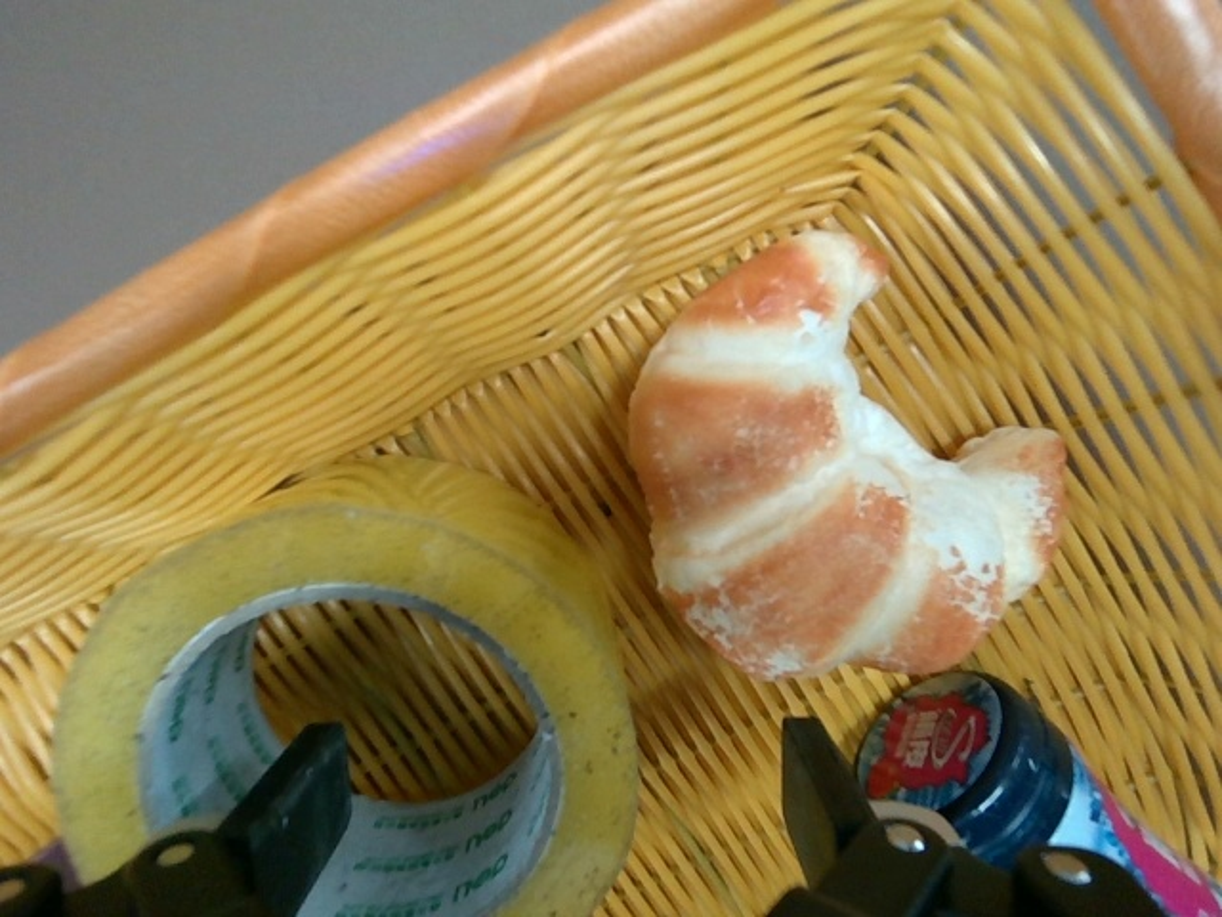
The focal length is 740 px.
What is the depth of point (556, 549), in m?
0.165
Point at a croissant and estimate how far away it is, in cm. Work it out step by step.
Pixel: (821, 516)
Endpoints: (673, 324), (979, 639)
Apparent span = √((979 - 673)² + (639 - 324)²) = 439 px
Physical span ≈ 9.1 cm
Distance from the camera = focal length · physical span / apparent span = 740 · 9.1 / 439 = 15.3 cm
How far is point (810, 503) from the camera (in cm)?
14.3
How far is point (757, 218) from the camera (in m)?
0.168
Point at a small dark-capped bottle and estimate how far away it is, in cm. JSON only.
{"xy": [972, 763], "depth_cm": 16.4}
